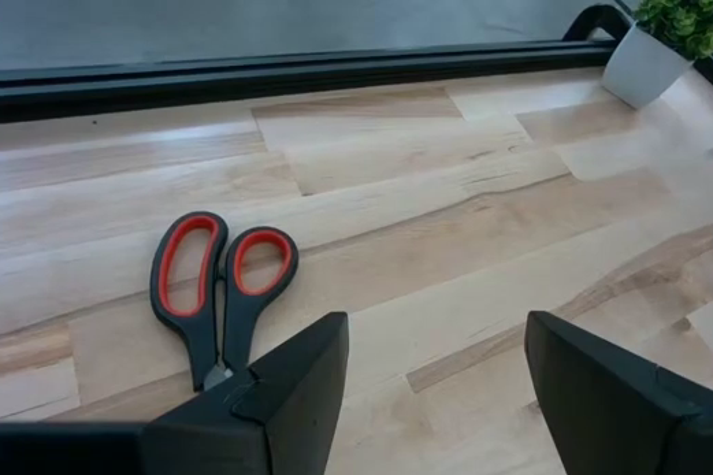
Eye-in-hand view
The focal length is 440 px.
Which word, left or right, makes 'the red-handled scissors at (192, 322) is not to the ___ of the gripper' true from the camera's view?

Right.

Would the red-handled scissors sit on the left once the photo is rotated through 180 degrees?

No.

